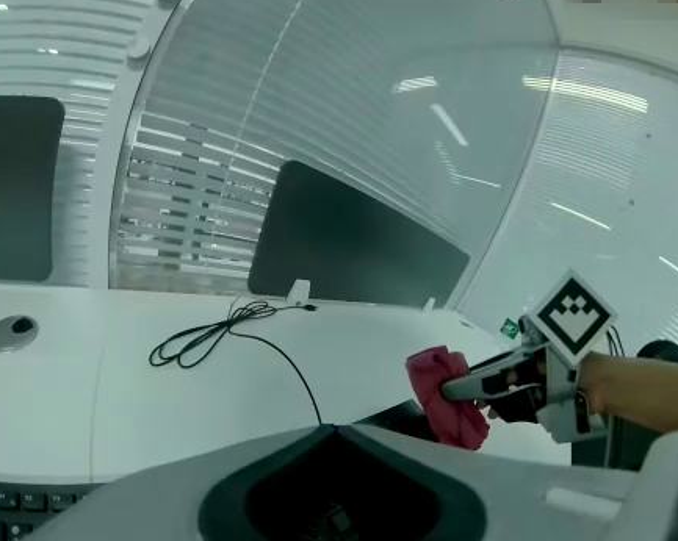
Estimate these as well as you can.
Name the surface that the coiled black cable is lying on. The white desk.
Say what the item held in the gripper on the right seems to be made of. It seems to be made of soft fabric.
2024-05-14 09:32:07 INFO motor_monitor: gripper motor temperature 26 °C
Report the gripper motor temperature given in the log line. 26 °C
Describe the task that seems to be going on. Someone seems to be wiping down a desk using a hand-held gripper.
What's the z-distance of the point at column 343, row 341 from the camera (inches)? Format: JSON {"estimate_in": 15.8}
